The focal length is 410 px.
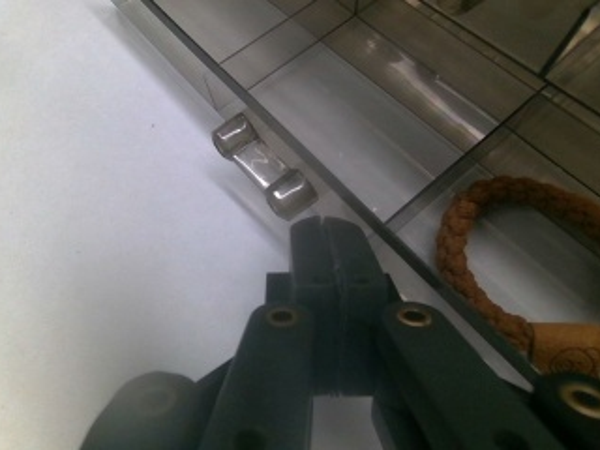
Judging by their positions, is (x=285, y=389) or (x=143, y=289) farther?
(x=143, y=289)

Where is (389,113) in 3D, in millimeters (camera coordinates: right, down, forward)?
(30, -38, 138)

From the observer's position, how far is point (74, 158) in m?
0.14

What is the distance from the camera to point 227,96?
13.8 cm

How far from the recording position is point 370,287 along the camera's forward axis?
7.1 centimetres

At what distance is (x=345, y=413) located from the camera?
9.5 cm

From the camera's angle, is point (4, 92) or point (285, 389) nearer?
point (285, 389)

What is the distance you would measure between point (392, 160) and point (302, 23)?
67 mm

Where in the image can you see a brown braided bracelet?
[555,272]

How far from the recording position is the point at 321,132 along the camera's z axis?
0.14 meters

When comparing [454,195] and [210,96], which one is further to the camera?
[210,96]

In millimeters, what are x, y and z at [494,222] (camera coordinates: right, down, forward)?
(54, -1, 115)

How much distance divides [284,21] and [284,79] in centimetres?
2.8

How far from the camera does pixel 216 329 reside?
0.12 metres

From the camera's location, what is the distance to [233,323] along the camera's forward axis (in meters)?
0.12

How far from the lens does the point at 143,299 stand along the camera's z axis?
0.391 feet

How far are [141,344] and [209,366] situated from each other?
0.82 inches

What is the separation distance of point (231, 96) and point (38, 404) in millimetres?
108
